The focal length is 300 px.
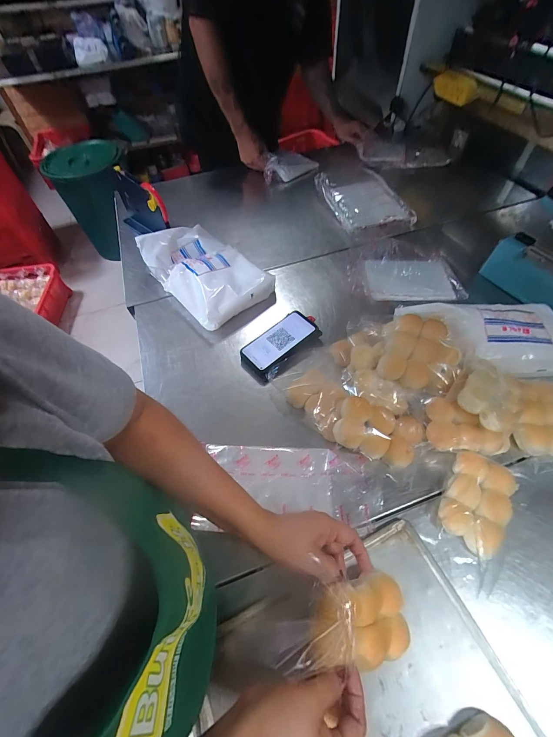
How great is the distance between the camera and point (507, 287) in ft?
2.229

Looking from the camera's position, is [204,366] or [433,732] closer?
[433,732]

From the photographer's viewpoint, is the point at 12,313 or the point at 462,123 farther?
the point at 462,123

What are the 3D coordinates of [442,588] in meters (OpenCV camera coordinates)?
(0.216, 0.285, 0.394)

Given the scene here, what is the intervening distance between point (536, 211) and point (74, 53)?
6.411ft

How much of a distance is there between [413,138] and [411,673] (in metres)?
1.474

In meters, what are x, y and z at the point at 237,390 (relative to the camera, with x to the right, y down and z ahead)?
(-0.076, 0.042, 0.590)

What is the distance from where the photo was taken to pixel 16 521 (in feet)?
0.512

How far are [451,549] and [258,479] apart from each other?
288 millimetres

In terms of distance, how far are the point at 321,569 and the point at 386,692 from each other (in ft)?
0.561

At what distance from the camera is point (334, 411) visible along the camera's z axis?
51.3 cm

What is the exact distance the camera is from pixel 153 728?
202 mm

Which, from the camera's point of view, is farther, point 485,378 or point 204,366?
point 204,366

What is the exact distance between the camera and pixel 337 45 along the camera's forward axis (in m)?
1.283

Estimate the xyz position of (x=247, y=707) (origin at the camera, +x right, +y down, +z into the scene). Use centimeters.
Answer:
(-2.5, 29.1, 26.1)

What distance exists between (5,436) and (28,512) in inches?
1.67

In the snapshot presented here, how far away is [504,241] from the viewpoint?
0.651m

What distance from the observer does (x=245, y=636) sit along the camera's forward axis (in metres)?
0.372

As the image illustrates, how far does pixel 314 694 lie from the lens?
269 millimetres

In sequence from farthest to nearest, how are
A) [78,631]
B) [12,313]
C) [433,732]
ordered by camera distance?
[433,732] > [12,313] > [78,631]

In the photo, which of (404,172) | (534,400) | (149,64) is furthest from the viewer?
(149,64)

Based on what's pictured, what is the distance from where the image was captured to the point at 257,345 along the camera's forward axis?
61.0 centimetres

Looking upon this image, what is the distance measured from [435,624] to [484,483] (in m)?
0.196
